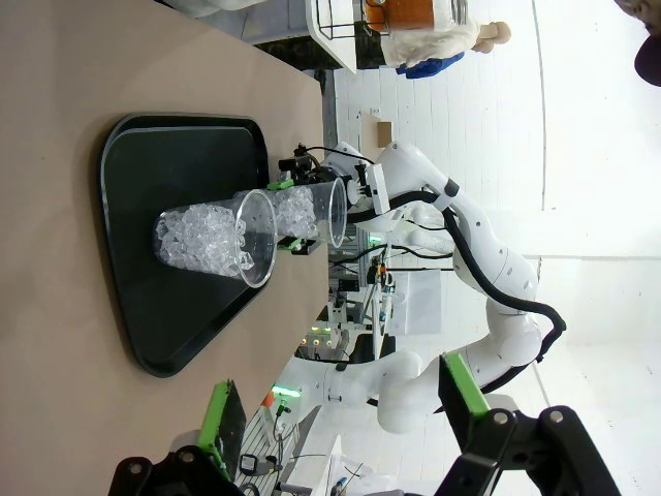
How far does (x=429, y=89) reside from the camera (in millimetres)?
3347

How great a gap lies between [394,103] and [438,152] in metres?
0.671

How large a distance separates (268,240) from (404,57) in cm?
203.5

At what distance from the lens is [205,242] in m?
0.318

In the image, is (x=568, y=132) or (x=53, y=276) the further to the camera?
(x=568, y=132)

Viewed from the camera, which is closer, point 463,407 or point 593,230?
point 463,407

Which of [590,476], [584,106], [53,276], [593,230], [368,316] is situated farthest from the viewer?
[593,230]

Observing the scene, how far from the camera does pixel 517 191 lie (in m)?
3.375

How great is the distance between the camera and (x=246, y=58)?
47.8 centimetres

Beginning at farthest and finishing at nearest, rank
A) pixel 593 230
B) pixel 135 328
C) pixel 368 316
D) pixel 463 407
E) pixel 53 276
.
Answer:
pixel 593 230
pixel 368 316
pixel 135 328
pixel 53 276
pixel 463 407

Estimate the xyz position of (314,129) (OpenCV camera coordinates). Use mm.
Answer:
(-60, -324, 818)

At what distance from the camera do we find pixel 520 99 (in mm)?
3085

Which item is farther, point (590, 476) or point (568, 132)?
point (568, 132)

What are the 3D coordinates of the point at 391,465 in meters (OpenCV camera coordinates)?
(0.376, 1.434, 2.460)

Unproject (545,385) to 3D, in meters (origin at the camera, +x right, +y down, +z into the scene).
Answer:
(1.870, 1.058, 2.933)

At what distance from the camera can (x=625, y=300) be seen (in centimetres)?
326.2

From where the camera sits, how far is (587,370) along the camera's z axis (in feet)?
9.881

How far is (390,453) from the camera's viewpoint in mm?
2571

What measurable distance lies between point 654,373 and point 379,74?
419.7 centimetres

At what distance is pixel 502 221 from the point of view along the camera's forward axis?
349.5 centimetres

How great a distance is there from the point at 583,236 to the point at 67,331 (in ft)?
13.394

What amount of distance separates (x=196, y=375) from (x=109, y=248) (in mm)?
222

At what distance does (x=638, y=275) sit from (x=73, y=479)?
4.556 m
